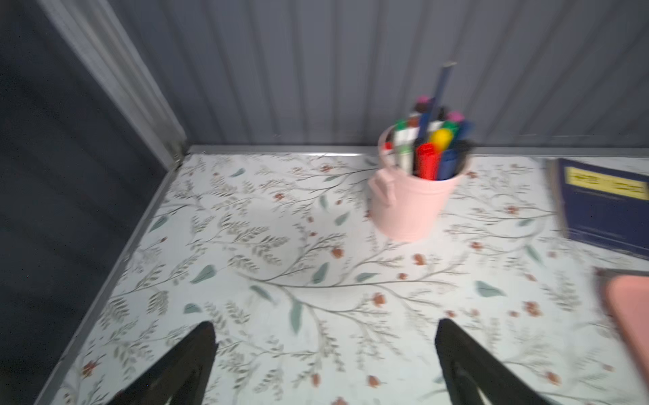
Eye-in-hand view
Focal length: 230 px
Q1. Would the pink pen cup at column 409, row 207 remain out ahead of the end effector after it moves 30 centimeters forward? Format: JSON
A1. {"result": false}

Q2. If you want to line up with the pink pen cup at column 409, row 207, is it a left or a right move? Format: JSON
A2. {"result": "right"}

